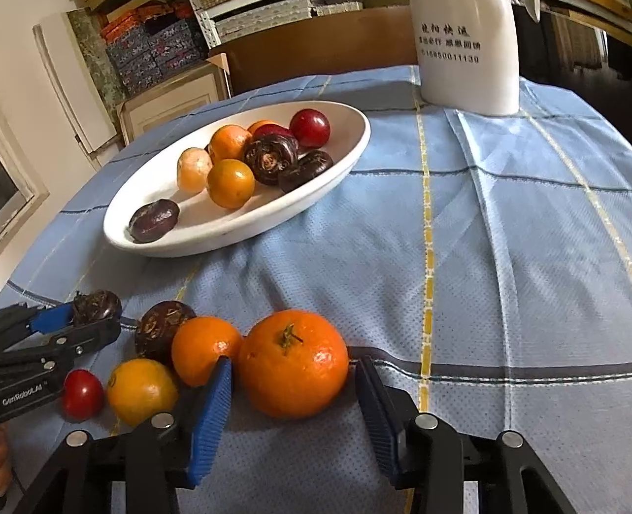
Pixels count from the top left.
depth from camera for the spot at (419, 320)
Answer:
14.0cm
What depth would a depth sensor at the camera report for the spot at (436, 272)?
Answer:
15.8cm
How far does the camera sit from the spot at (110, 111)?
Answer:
117.1cm
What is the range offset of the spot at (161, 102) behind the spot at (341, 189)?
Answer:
88.8cm
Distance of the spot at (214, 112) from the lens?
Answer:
54.7cm
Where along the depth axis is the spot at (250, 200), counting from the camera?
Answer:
23.5cm
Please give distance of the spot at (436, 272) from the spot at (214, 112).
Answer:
56.5cm
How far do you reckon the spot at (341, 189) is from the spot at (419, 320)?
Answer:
12.8cm
